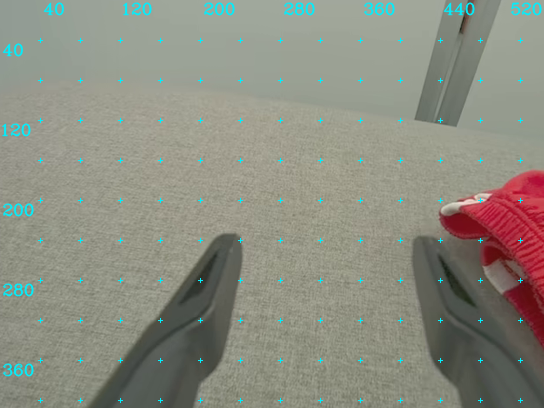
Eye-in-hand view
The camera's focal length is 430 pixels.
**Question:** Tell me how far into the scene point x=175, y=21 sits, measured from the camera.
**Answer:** 736 mm

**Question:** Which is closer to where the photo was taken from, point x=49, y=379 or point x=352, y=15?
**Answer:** Point x=49, y=379

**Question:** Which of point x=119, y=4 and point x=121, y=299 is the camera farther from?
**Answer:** Point x=119, y=4

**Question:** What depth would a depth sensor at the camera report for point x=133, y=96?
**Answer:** 440 mm

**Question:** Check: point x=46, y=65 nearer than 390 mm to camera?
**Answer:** Nope

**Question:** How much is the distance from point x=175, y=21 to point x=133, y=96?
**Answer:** 356 mm

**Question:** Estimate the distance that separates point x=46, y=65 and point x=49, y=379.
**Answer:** 788 mm

